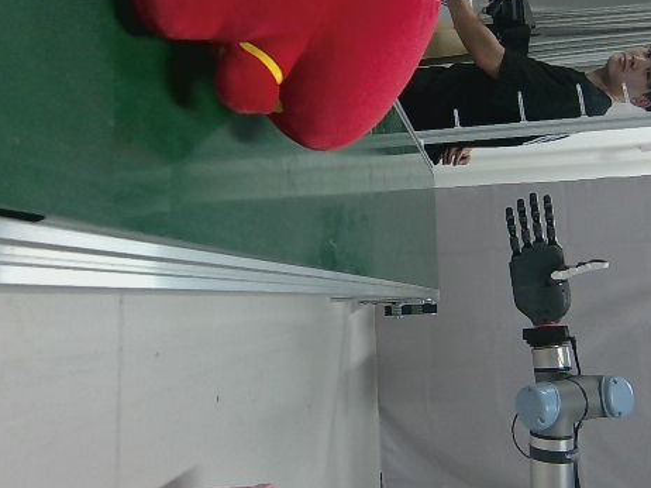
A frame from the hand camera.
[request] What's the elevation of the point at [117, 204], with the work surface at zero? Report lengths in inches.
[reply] It's 0.0 inches up.
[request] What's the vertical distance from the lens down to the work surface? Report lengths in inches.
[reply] The camera is at 5.2 inches.
